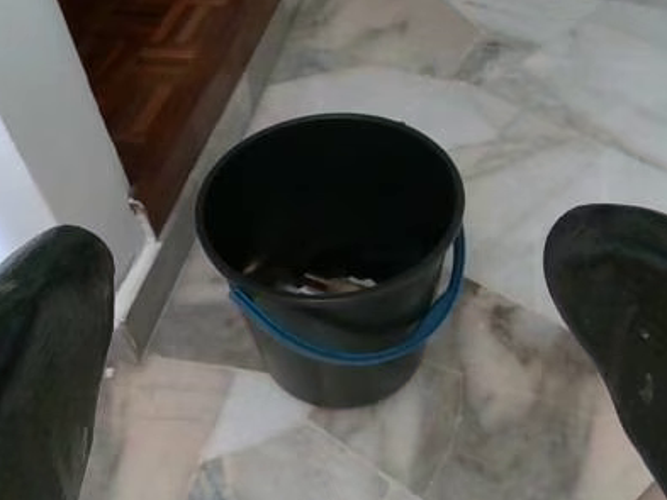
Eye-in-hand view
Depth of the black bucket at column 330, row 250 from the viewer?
38.2 inches
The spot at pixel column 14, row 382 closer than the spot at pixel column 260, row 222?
yes
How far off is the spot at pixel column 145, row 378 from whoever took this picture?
36.7 inches
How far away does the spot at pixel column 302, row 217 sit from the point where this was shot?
36.7 inches
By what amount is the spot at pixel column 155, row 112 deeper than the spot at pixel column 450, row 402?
5.8 inches
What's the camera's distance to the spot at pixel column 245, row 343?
37.8 inches
